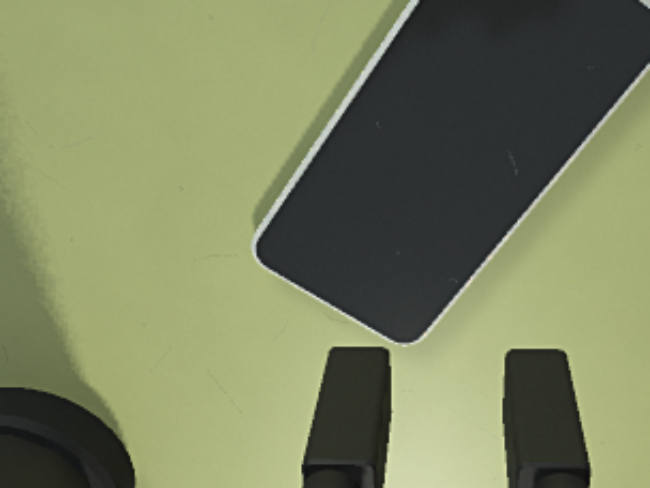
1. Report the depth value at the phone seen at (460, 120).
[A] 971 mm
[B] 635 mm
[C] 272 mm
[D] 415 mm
C
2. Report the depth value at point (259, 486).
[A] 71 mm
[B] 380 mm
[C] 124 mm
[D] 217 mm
B
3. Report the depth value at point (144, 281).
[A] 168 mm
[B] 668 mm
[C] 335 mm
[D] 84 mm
C
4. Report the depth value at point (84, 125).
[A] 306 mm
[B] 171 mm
A
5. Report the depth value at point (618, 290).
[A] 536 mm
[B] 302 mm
B
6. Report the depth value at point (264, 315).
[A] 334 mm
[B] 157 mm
A
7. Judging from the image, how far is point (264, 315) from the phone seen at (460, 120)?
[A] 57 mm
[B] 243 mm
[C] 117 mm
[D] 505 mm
C
